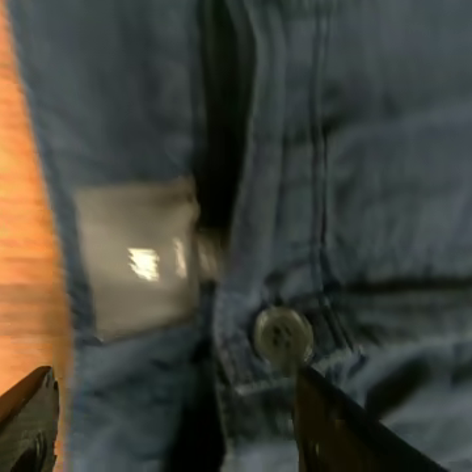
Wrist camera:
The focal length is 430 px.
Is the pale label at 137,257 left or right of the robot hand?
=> Left.
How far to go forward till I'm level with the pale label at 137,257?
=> About 2.9 cm.
